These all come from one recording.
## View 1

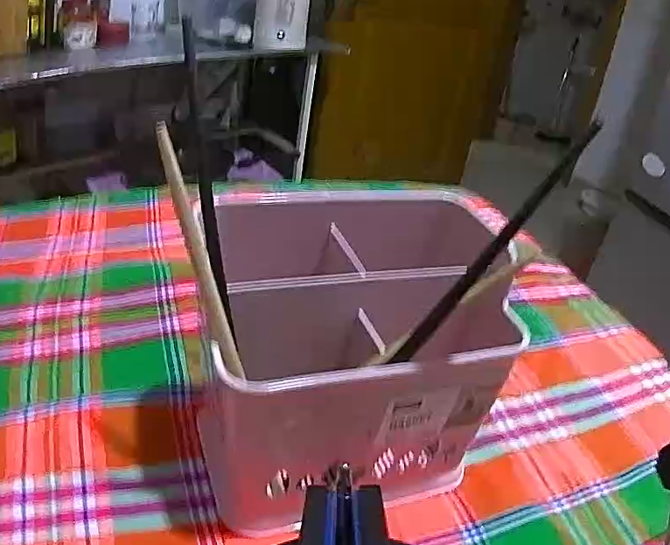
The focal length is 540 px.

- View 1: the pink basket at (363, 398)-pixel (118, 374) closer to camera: the pink basket at (363, 398)
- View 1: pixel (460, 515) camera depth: 11 in
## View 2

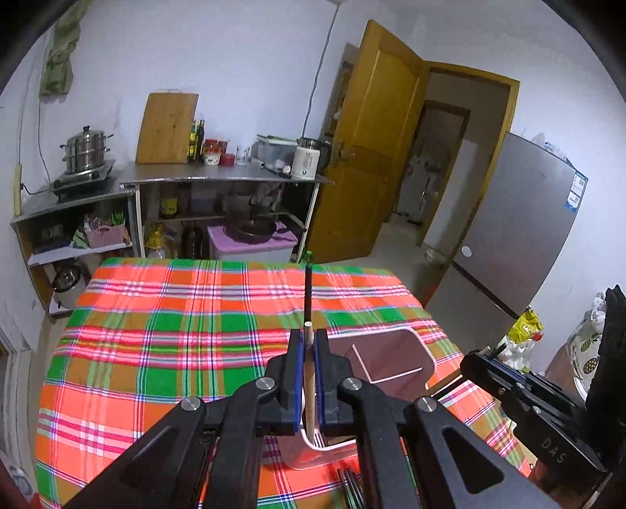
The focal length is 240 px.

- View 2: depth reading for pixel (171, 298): 15 in
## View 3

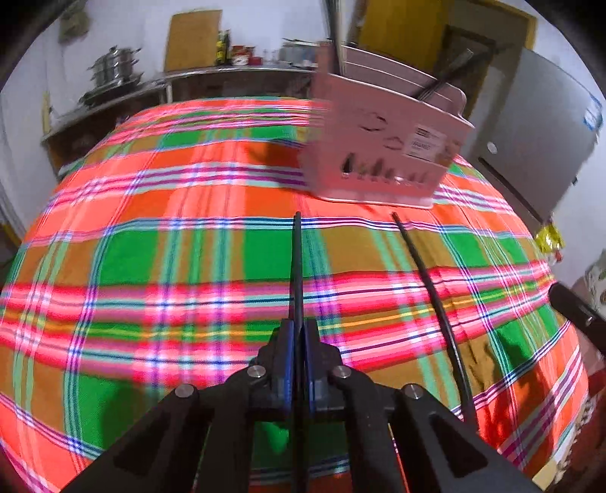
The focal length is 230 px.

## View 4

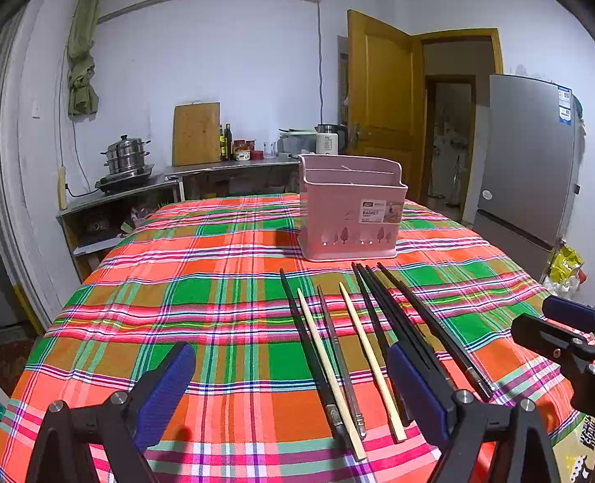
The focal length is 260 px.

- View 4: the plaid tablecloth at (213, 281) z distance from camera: 12 in
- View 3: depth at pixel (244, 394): 3 in
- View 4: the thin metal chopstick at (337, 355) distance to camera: 8 in
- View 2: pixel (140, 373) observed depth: 10 in
